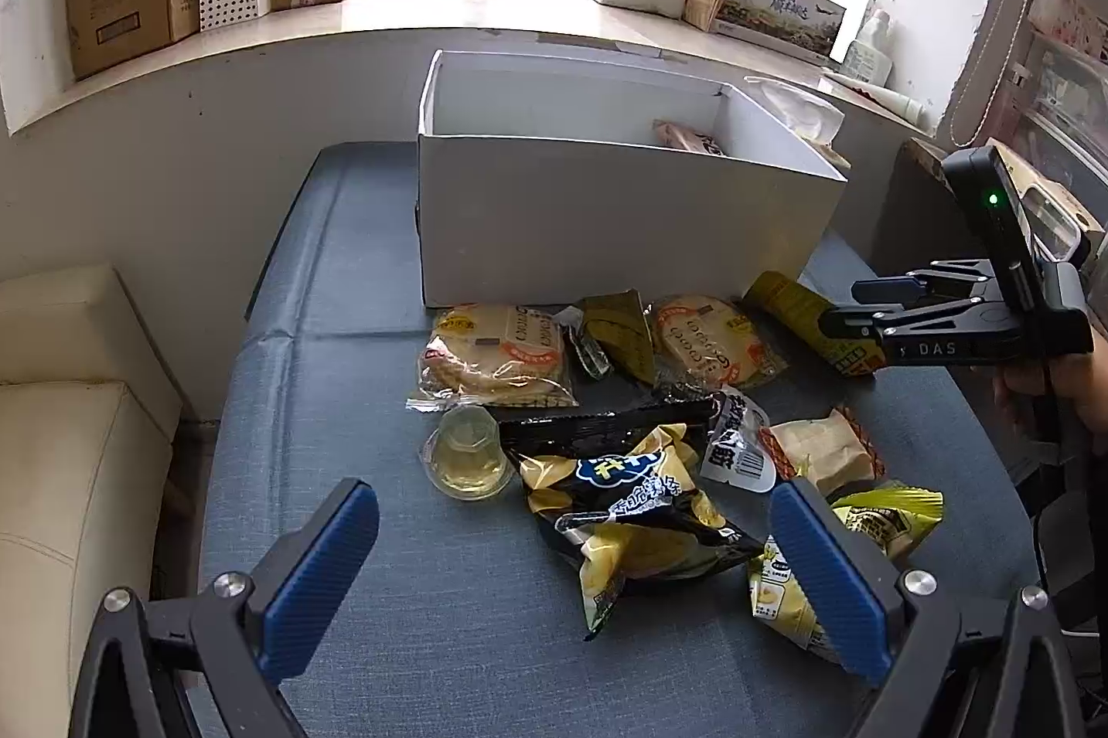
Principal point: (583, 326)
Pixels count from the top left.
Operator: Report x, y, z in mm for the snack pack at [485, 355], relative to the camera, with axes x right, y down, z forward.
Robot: (-49, 5, 247)
